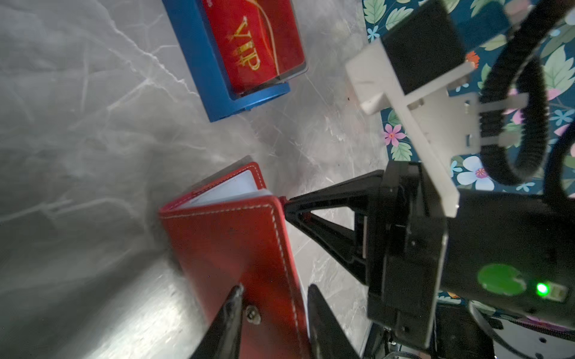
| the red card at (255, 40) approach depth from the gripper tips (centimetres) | 9.0 |
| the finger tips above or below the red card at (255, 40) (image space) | below |
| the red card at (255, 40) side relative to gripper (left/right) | left |
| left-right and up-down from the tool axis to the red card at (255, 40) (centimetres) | left: 1.5 / up: 10.5 |
